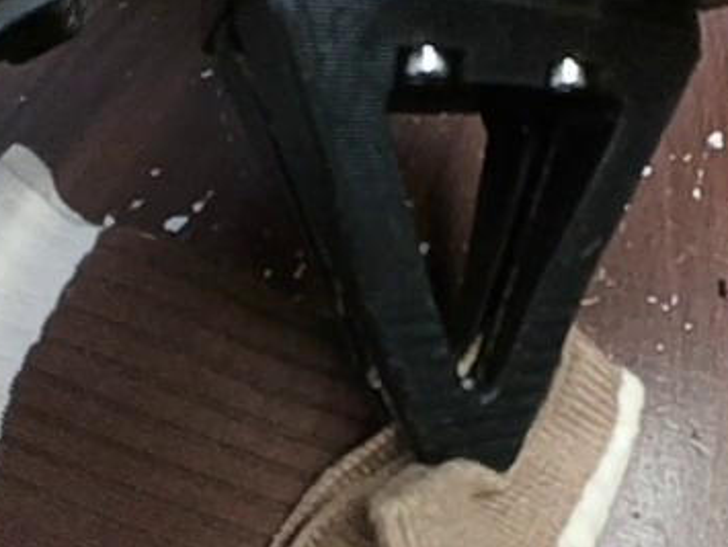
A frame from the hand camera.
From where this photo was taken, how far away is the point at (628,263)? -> 14.7 centimetres.
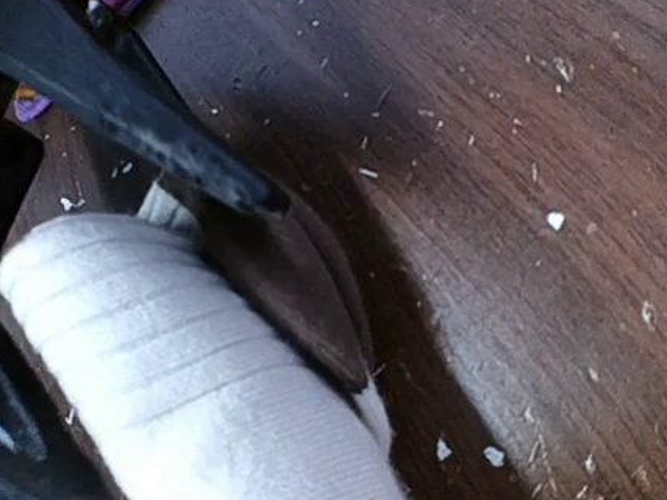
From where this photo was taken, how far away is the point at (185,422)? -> 7.0 centimetres.
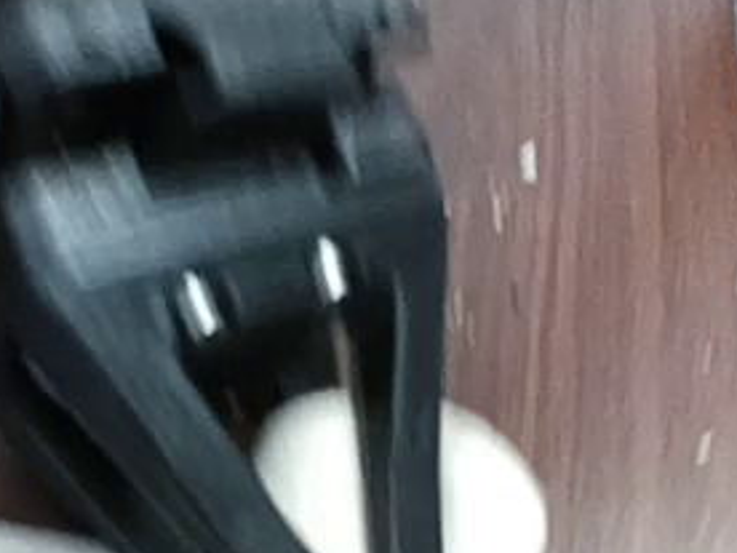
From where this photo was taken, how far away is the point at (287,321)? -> 13.3 centimetres.
